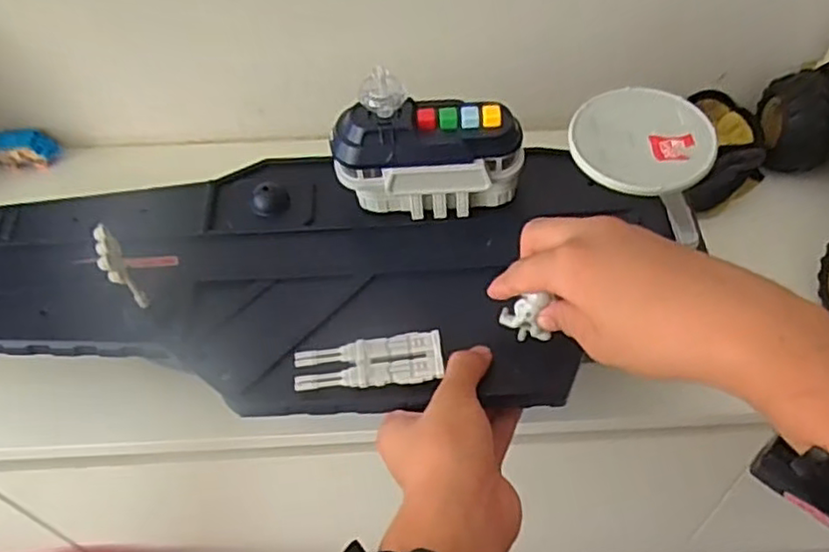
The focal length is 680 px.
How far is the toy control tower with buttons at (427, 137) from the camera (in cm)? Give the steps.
Edges: (330, 142), (523, 142)
Physical size ≈ 13.2 cm
Size in pixels = 523 - 330 = 193 px
Distance = focal length * physical size / size in pixels = 680 * 13.2 / 193 = 46.5 cm
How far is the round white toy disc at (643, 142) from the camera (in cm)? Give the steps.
Edges: (567, 142), (717, 142)
Physical size ≈ 9.0 cm
Size in pixels = 717 - 567 = 150 px
Distance = focal length * physical size / size in pixels = 680 * 9.0 / 150 = 40.8 cm
